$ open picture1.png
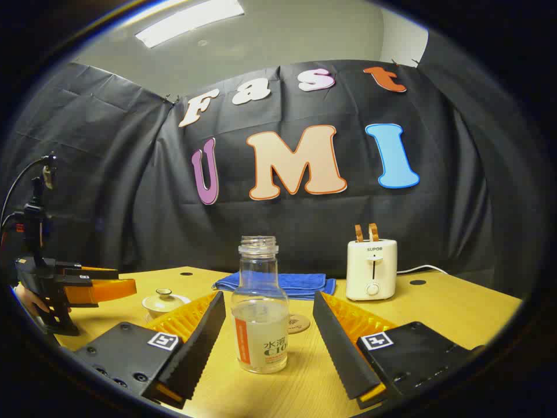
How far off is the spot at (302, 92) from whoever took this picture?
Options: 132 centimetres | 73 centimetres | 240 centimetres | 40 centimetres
73 centimetres

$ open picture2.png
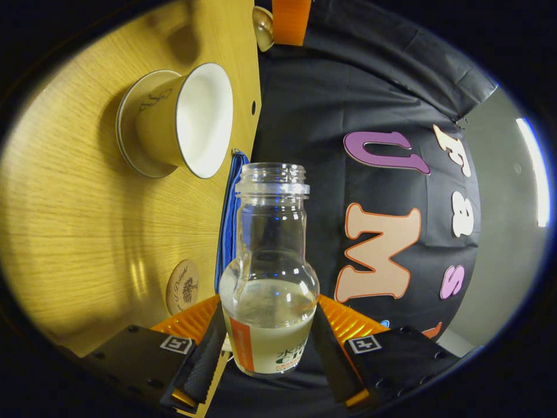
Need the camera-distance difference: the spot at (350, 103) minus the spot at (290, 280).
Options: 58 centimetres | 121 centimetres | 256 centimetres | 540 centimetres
58 centimetres

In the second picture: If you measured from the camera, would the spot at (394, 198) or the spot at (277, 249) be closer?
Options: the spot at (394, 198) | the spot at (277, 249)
the spot at (277, 249)

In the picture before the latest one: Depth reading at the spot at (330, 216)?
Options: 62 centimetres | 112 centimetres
62 centimetres

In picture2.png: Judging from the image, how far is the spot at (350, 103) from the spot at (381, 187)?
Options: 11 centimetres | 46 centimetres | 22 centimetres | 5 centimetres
46 centimetres

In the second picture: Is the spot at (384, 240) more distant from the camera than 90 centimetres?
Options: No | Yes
No

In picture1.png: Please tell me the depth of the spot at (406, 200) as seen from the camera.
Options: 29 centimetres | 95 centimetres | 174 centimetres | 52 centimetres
52 centimetres

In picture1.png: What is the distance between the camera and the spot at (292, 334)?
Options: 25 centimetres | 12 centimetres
25 centimetres

